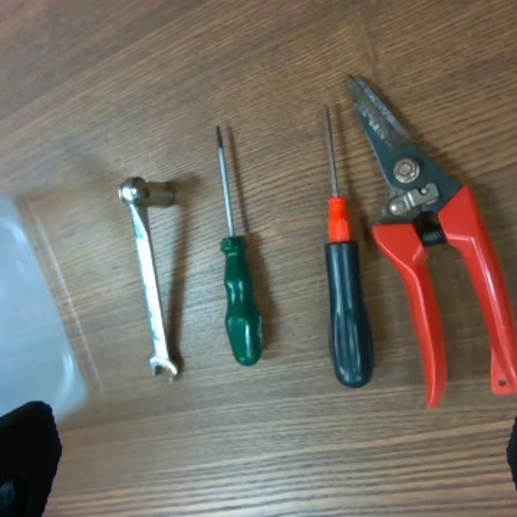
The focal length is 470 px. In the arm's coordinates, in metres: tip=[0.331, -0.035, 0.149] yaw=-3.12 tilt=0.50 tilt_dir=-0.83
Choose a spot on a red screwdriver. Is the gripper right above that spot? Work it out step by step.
Red screwdriver: at (349, 336)
Spot straight below the gripper: (387, 306)
Gap right in the image ≈ -0.016 m
Gap up in the image ≈ -0.014 m
Image right, in the arm's axes = (cos(yaw), sin(yaw)) = (cos(-3.12), sin(-3.12)) = (-1.000, -0.022)
Image up, in the arm's axes = (-sin(yaw), cos(yaw)) = (0.022, -1.000)
Move = gap right * image right + gap up * image up = -0.016 * (-1.000, -0.022) + (-0.014) * (0.022, -1.000) = (0.016, 0.014) m
New position = tip + move = (0.331, -0.035) + (0.016, 0.014) = (0.347, -0.021) m
Distance to move = sqrt(0.016^2 + 0.014^2) = 0.021 m
Lined up (within 0.02 m)? 0.021 >= 0.02, so no
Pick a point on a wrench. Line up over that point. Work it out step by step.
Wrench: at (141, 194)
Spot straight below the gripper: (387, 306)
Gap right in the image ≈ -0.135 m
Gap up in the image ≈ 0.059 m
Image right, in the arm's axes = (cos(yaw), sin(yaw)) = (cos(-3.12), sin(-3.12)) = (-1.000, -0.022)
Image up, in the arm's axes = (-sin(yaw), cos(yaw)) = (0.022, -1.000)
Move = gap right * image right + gap up * image up = -0.135 * (-1.000, -0.022) + 0.059 * (0.022, -1.000) = (0.136, -0.056) m
New position = tip + move = (0.331, -0.035) + (0.136, -0.056) = (0.467, -0.091) m
Distance to move = sqrt(0.136^2 + (-0.056)^2) = 0.147 m
Already lined up (within 0.02 m)? 0.147 >= 0.02, so no
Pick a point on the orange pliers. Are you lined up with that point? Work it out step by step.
Orange pliers: at (428, 214)
Spot straight below the gripper: (387, 306)
Gap right in the image ≈ 0.020 m
Gap up in the image ≈ 0.048 m
Image right, in the arm's axes = (cos(yaw), sin(yaw)) = (cos(-3.12), sin(-3.12)) = (-1.000, -0.022)
Image up, in the arm's axes = (-sin(yaw), cos(yaw)) = (0.022, -1.000)
Move = gap right * image right + gap up * image up = 0.020 * (-1.000, -0.022) + 0.048 * (0.022, -1.000) = (-0.019, -0.048) m
New position = tip + move = (0.331, -0.035) + (-0.019, -0.048) = (0.312, -0.083) m
Distance to move = sqrt((-0.019)^2 + (-0.048)^2) = 0.052 m
Lined up (within 0.02 m)? 0.052 >= 0.02, so no
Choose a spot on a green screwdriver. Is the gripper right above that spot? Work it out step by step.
Green screwdriver: at (244, 318)
Spot straight below the gripper: (387, 306)
Gap right in the image ≈ -0.075 m
Gap up in the image ≈ -0.009 m
Image right, in the arm's axes = (cos(yaw), sin(yaw)) = (cos(-3.12), sin(-3.12)) = (-1.000, -0.022)
Image up, in the arm's axes = (-sin(yaw), cos(yaw)) = (0.022, -1.000)
Move = gap right * image right + gap up * image up = -0.075 * (-1.000, -0.022) + (-0.009) * (0.022, -1.000) = (0.075, 0.011) m
New position = tip + move = (0.331, -0.035) + (0.075, 0.011) = (0.406, -0.024) m
Distance to move = sqrt(0.075^2 + 0.011^2) = 0.076 m
Lined up (within 0.02 m)? 0.076 >= 0.02, so no
